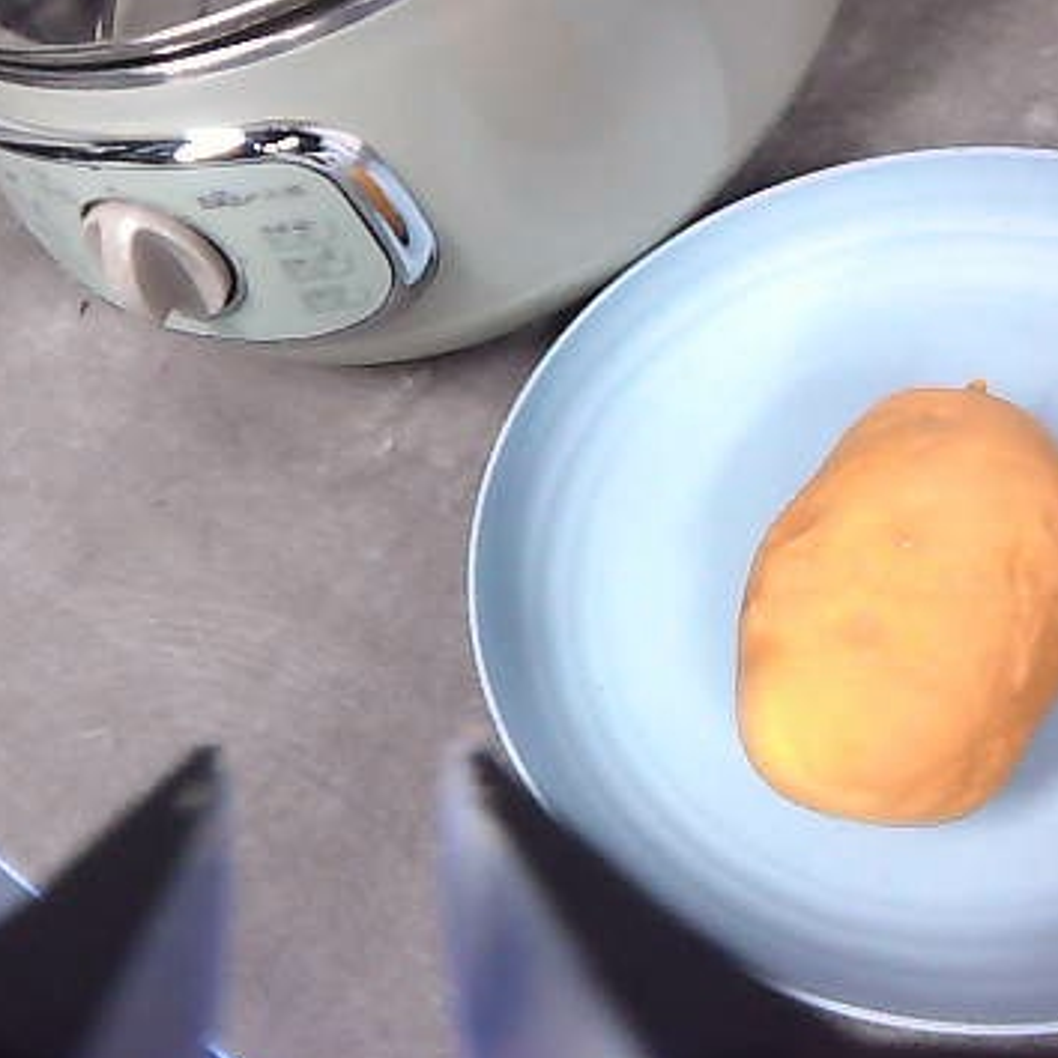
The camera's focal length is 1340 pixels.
Is the steamer farther from the camera than the plate, or is it the other way around? the plate
How long is the potato, as best you can tell? 89 mm
